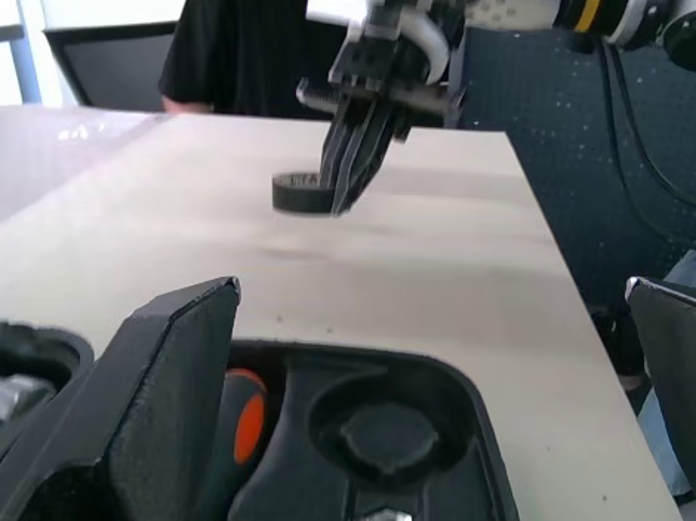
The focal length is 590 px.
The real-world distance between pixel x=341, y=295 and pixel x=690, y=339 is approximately 25.9 cm.
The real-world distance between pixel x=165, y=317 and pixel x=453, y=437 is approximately 15.4 cm.
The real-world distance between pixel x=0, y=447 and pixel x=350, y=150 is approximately 23.5 cm.
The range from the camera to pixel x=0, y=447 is 19.6 cm.
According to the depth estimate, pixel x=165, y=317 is 7.9 cm from the camera.
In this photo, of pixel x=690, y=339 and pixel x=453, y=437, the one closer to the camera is pixel x=690, y=339.
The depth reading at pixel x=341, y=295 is 33.5 cm.
